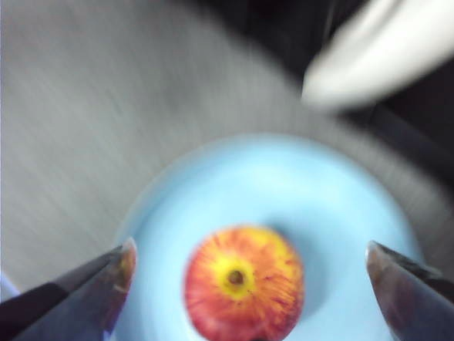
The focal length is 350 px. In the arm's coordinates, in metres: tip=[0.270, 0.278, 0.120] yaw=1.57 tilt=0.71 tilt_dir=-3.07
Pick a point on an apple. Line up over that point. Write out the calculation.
Apple: pixel (243, 286)
Where the gripper would land: (256, 264)
Error right in the image ≈ -0.007 m
Error up in the image ≈ -0.011 m
Image right, in the arm's axes = (cos(yaw), sin(yaw)) = (cos(1.57), sin(1.57)) = (0.001, 1.000)
Image up, in the arm's axes = (-sin(yaw), cos(yaw)) = (-1.000, 0.001)
Move = error right × image right + error up × image up = -0.007 × (0.001, 1.000) + (-0.011) × (-1.000, 0.001) = (0.011, -0.007) m
Target = tip + move = (0.270, 0.278) + (0.011, -0.007) = (0.281, 0.271) m
Distance to move = √(0.011² + (-0.007)²) = 0.013 m
Lined up before the move (within 0.02 m)? 0.013 < 0.02, so yes
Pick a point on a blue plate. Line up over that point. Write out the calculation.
Blue plate: pixel (324, 217)
Where the gripper would land: (256, 264)
Error right in the image ≈ 0.046 m
Error up in the image ≈ 0.041 m
Image right, in the arm's axes = (cos(yaw), sin(yaw)) = (cos(1.57), sin(1.57)) = (0.001, 1.000)
Image up, in the arm's axes = (-sin(yaw), cos(yaw)) = (-1.000, 0.001)
Move = error right × image right + error up × image up = 0.046 × (0.001, 1.000) + 0.041 × (-1.000, 0.001) = (-0.041, 0.046) m
Target = tip + move = (0.270, 0.278) + (-0.041, 0.046) = (0.229, 0.324) m
Distance to move = √((-0.041)² + 0.046²) = 0.062 m
Lined up before the move (within 0.02 m)? 0.062 ≥ 0.02, so no
